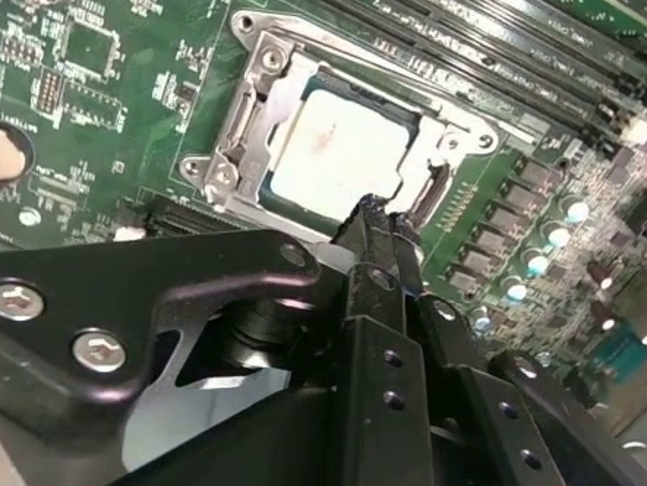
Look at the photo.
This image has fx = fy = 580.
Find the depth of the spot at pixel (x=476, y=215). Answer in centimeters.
~22.9cm
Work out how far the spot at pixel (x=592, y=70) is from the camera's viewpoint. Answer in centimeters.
~19.9cm
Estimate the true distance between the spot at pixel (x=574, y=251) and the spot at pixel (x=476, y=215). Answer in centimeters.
~4.6cm
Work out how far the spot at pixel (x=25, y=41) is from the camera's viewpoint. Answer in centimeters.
~19.9cm
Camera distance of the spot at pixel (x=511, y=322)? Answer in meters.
~0.254m
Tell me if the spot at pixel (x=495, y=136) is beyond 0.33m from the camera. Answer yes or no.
no
